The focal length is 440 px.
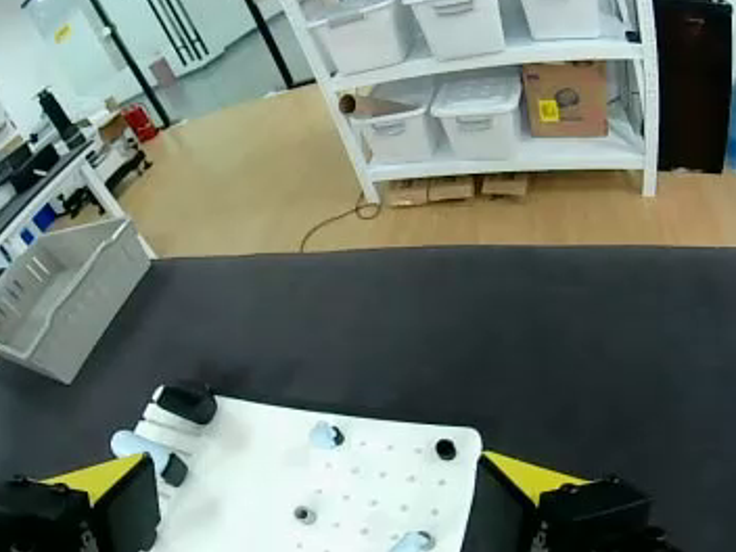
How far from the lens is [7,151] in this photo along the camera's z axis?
127.41 inches

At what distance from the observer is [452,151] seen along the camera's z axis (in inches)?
64.19

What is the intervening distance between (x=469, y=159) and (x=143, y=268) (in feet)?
4.293

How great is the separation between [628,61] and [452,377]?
1.862 meters

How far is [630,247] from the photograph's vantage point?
0.339m

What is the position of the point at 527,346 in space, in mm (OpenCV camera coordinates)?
(118, 50, 309)

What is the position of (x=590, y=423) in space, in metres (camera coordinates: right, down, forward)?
(0.146, 0.092, 0.250)

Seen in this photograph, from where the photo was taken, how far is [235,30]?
3298 millimetres

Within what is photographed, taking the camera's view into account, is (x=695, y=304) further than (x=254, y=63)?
No

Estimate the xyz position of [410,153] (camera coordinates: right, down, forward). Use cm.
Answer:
(17.0, -47.5, 167.0)

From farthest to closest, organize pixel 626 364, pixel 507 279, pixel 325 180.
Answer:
pixel 325 180 → pixel 507 279 → pixel 626 364

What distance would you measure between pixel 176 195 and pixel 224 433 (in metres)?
2.741

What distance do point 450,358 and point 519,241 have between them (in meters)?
1.240

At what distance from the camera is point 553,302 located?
1.077 feet

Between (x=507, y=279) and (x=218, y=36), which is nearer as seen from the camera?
(x=507, y=279)

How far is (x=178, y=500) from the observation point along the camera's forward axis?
287 millimetres

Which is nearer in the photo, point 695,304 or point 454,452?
point 454,452

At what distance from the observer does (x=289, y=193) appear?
7.200 feet

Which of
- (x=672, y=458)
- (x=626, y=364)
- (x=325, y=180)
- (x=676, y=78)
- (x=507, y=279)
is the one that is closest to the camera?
(x=672, y=458)

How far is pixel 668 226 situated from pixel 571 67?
2.076 feet

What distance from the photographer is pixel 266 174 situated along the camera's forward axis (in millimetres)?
2445

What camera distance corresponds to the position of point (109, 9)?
3230mm

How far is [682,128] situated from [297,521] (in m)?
1.777
